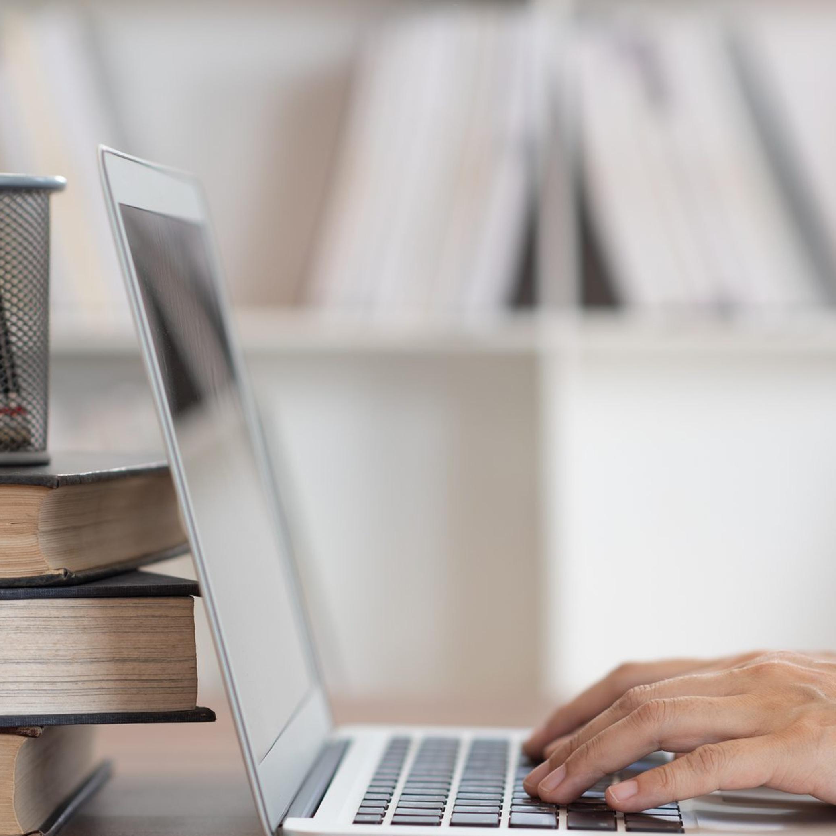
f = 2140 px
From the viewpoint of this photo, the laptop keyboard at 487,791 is twenty-seven inches away.
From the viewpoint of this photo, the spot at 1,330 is twenty-seven inches away.
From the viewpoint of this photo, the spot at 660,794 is twenty-five inches away.
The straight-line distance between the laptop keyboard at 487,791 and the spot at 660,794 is three inches.
